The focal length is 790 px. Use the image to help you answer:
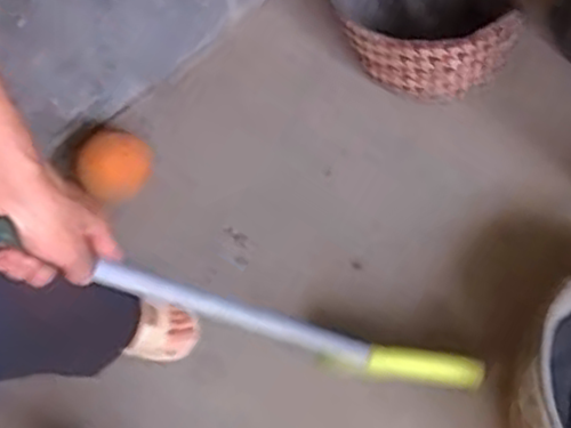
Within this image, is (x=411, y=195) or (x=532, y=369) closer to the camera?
(x=532, y=369)

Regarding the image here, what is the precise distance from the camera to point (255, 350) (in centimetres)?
132.8

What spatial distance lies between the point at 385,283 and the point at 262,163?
0.32 meters

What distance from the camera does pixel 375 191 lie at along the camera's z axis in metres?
1.39

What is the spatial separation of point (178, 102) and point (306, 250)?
388mm

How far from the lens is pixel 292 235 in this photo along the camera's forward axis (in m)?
1.38

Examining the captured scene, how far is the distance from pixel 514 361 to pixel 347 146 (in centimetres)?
47.5

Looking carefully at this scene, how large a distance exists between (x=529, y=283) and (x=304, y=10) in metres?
0.71

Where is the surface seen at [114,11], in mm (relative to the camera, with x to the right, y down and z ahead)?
(-273, -327, 1297)

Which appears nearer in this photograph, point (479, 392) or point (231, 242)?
point (479, 392)

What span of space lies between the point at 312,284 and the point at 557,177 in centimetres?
48.4

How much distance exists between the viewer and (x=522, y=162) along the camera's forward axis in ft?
4.58

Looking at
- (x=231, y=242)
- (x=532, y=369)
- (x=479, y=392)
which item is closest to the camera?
(x=532, y=369)

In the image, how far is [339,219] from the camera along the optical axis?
4.524ft

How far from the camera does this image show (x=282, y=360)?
4.344 feet

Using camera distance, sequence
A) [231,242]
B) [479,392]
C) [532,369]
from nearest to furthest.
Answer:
1. [532,369]
2. [479,392]
3. [231,242]

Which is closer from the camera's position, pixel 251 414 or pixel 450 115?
pixel 251 414

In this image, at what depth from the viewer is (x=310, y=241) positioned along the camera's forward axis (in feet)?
4.49

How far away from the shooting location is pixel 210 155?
145.5 cm

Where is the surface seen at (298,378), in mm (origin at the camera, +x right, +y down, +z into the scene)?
(24, 263, 1311)

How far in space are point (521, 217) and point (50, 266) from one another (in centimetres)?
93.6

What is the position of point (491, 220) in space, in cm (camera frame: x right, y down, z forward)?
(35.6, 1.3, 133.9)

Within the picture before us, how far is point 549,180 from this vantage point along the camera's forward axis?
1.38 m
